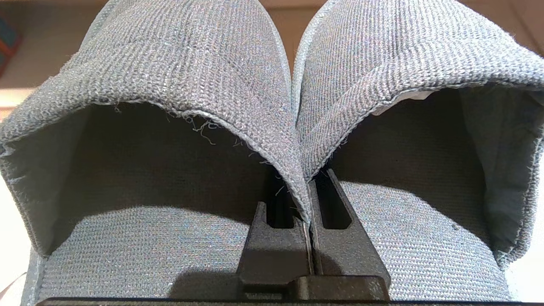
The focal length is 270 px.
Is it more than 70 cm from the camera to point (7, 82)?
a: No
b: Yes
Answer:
b
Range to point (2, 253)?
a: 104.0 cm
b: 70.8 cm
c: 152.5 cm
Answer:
b
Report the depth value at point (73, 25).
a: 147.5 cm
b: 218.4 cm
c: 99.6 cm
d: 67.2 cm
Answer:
c
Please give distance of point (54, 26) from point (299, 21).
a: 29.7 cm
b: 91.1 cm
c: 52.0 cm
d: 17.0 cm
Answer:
b
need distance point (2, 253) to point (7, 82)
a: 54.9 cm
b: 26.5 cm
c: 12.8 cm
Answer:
a
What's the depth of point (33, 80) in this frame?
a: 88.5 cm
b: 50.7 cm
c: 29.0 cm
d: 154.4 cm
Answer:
a
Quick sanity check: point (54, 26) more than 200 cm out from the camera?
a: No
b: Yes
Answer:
a
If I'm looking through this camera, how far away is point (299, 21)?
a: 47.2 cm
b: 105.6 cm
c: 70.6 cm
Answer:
b
